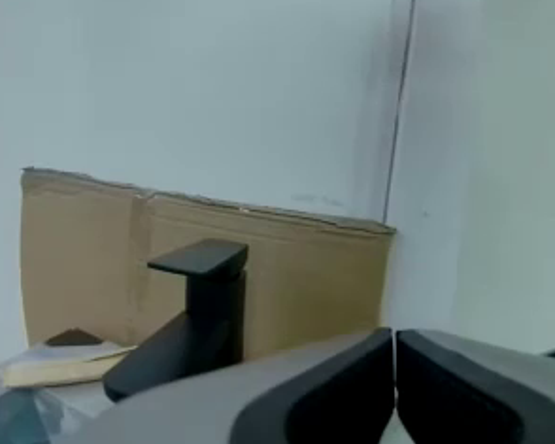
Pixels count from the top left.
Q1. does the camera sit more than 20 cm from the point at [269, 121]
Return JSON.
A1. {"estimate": true}

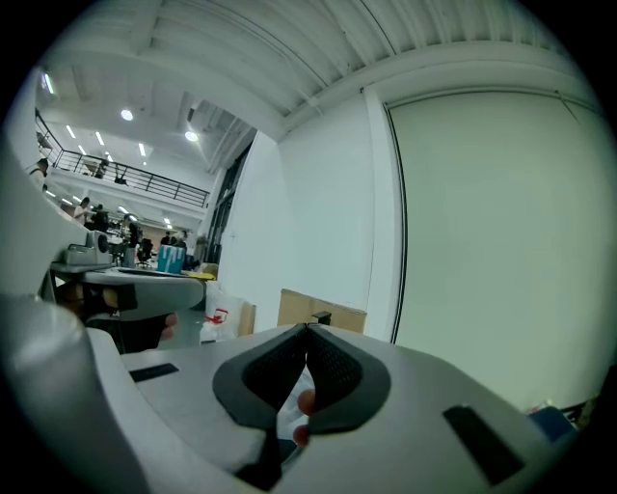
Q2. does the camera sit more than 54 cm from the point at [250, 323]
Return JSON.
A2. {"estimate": true}

